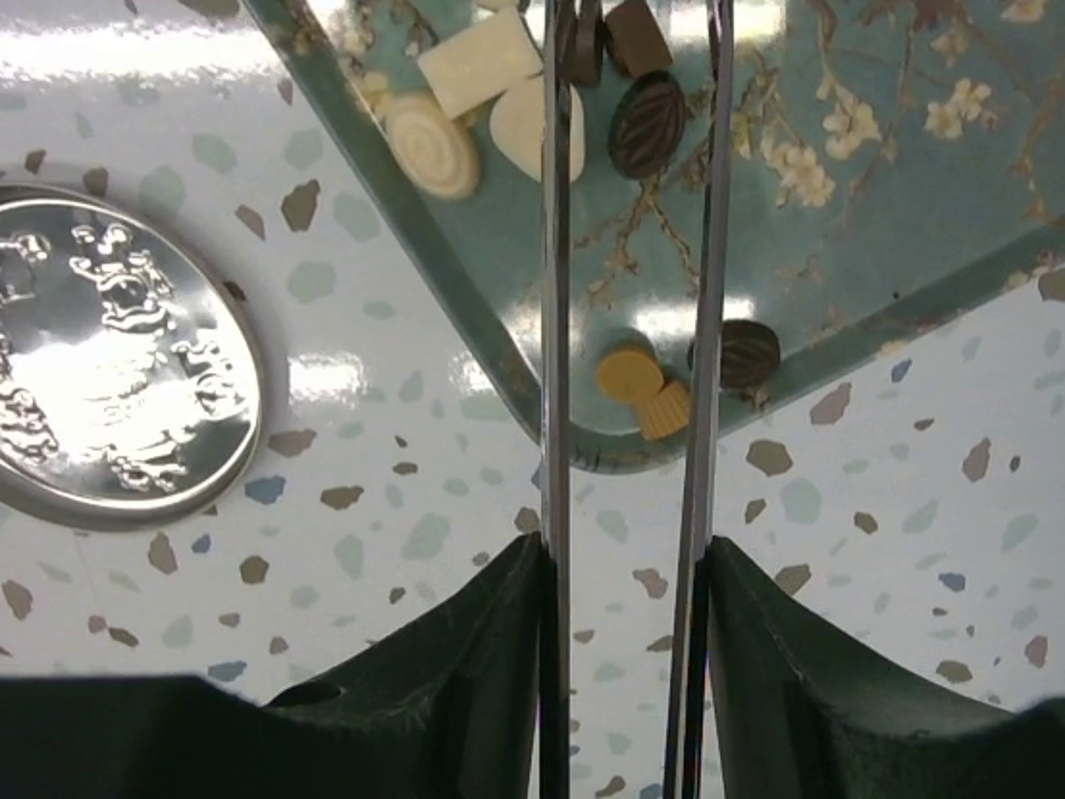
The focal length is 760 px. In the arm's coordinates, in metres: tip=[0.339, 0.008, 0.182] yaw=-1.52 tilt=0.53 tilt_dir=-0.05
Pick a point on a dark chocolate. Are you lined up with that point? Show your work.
Dark chocolate: pixel (752, 355)
Where the gripper would land: (607, 372)
Gap right in the image ≈ 0.056 m
Gap up in the image ≈ 0.006 m
Image right, in the arm's axes = (cos(yaw), sin(yaw)) = (cos(-1.52), sin(-1.52)) = (0.051, -0.999)
Image up, in the arm's axes = (-sin(yaw), cos(yaw)) = (0.999, 0.051)
Move = gap right · image right + gap up · image up = 0.056 · (0.051, -0.999) + 0.006 · (0.999, 0.051) = (0.009, -0.056) m
Goal = tip + move = (0.339, 0.008) + (0.009, -0.056) = (0.348, -0.048) m
Length of the move = √(0.009² + (-0.056)²) = 0.057 m
Lined up (within 0.02 m)? 0.057 ≥ 0.02, so no
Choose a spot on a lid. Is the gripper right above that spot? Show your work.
Lid: pixel (129, 372)
Where the gripper would land: (607, 372)
Gap right in the image ≈ -0.189 m
Gap up in the image ≈ 0.000 m
Image right, in the arm's axes = (cos(yaw), sin(yaw)) = (cos(-1.52), sin(-1.52)) = (0.051, -0.999)
Image up, in the arm's axes = (-sin(yaw), cos(yaw)) = (0.999, 0.051)
Move = gap right · image right + gap up · image up = -0.189 · (0.051, -0.999) + 0.000 · (0.999, 0.051) = (-0.010, 0.189) m
Goal = tip + move = (0.339, 0.008) + (-0.010, 0.189) = (0.329, 0.197) m
Length of the move = √((-0.010)² + 0.189²) = 0.189 m
Lined up (within 0.02 m)? 0.189 ≥ 0.02, so no
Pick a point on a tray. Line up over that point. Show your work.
Tray: pixel (938, 143)
Where the gripper would land: (607, 372)
Gap right in the image ≈ 0.123 m
Gap up in the image ≈ 0.083 m
Image right, in the arm's axes = (cos(yaw), sin(yaw)) = (cos(-1.52), sin(-1.52)) = (0.051, -0.999)
Image up, in the arm's axes = (-sin(yaw), cos(yaw)) = (0.999, 0.051)
Move = gap right · image right + gap up · image up = 0.123 · (0.051, -0.999) + 0.083 · (0.999, 0.051) = (0.089, -0.119) m
Goal = tip + move = (0.339, 0.008) + (0.089, -0.119) = (0.428, -0.111) m
Length of the move = √(0.089² + (-0.119)²) = 0.149 m
Lined up before moving (within 0.02 m)? 0.149 ≥ 0.02, so no
